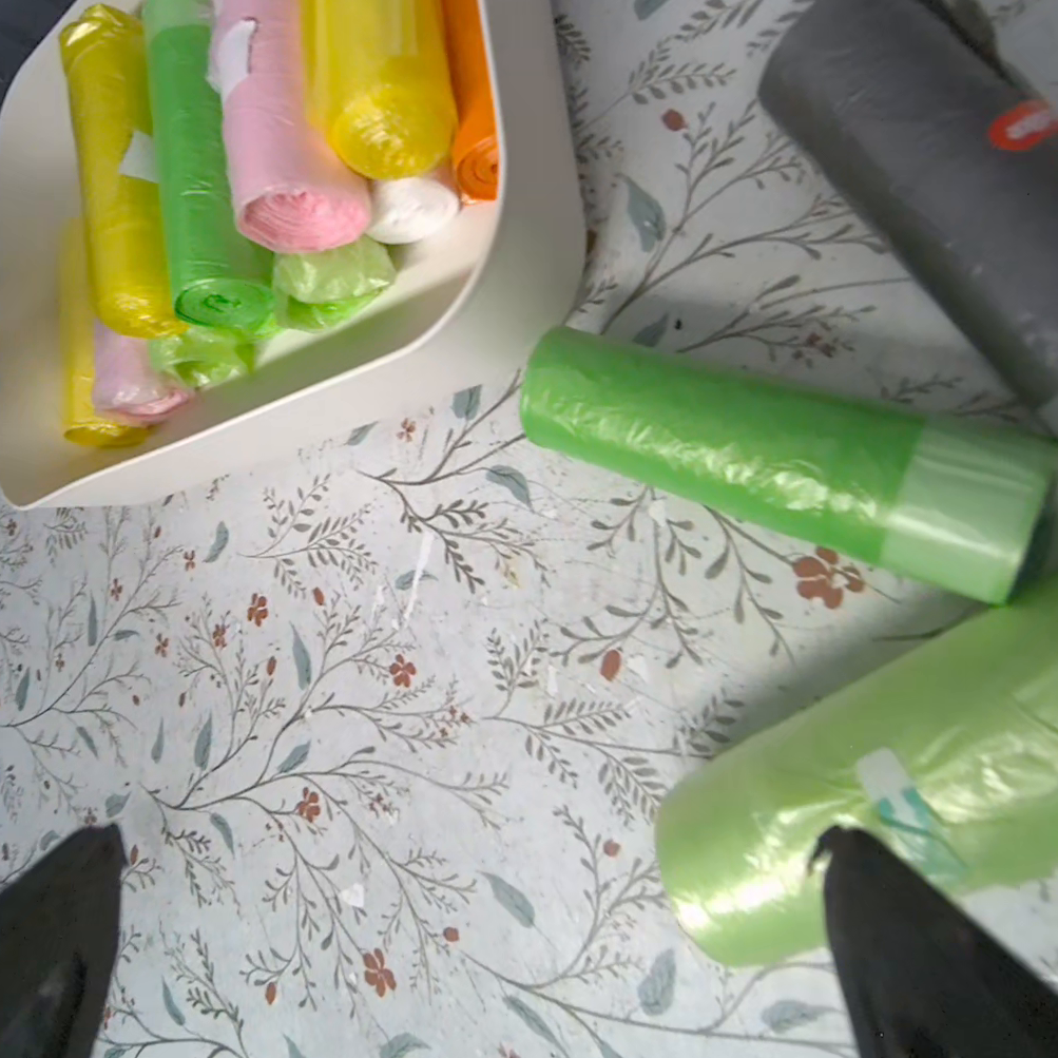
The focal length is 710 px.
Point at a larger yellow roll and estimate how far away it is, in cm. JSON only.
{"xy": [379, 85], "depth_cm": 24.2}
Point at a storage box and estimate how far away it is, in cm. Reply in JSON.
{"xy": [484, 287], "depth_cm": 22.1}
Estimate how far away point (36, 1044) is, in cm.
8.2
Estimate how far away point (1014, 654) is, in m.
0.164
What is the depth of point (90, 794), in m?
0.468
